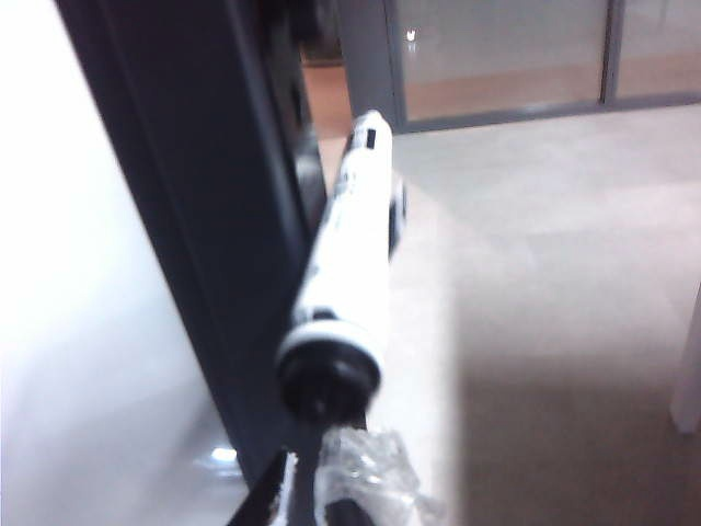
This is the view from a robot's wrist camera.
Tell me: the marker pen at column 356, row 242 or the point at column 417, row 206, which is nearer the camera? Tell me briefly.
The marker pen at column 356, row 242 is nearer the lens.
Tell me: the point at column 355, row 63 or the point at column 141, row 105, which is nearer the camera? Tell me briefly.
The point at column 141, row 105 is nearer the lens.
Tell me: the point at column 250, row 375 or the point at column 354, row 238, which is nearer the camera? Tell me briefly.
The point at column 354, row 238 is nearer the lens.
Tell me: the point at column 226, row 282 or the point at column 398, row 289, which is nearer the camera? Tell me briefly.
The point at column 226, row 282 is nearer the lens.
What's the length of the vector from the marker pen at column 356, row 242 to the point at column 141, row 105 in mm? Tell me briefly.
That's roughly 42 mm.
